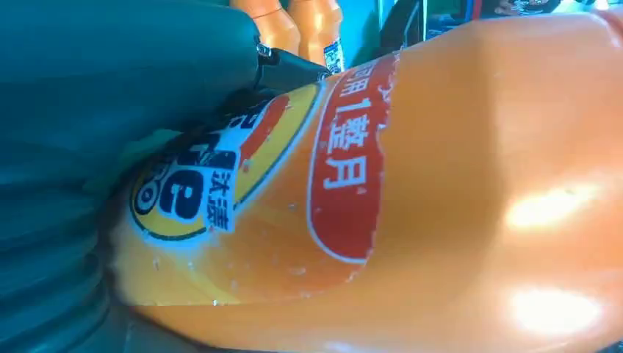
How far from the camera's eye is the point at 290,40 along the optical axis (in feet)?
1.068

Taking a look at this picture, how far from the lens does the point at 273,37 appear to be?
1.020 feet

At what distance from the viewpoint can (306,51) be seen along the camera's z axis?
1.310 feet

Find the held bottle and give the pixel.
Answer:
[470, 220]
